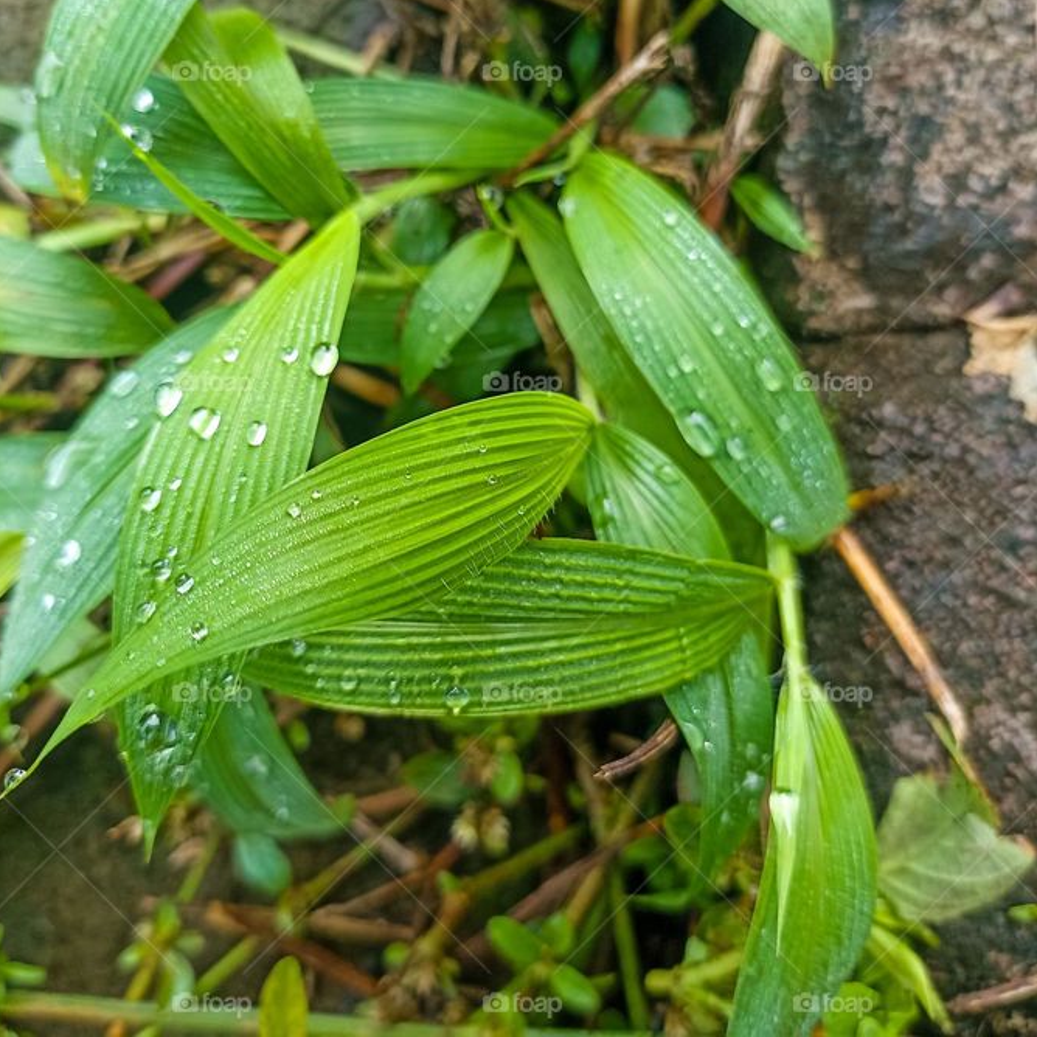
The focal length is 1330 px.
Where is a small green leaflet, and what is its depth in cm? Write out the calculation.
Location: (225, 474)
Endpoints: (142, 818), (346, 213)
Size in the image = √((346 − 142)² + (818 − 213)²) = 638 px
Real size ≈ 6.2 cm
Distance from the camera = focal length × real size ÷ size in the image = 1330 × 6.2 ÷ 638 = 12.9 cm
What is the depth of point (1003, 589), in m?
0.16
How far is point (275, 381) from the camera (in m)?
0.13
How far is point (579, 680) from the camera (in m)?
0.13
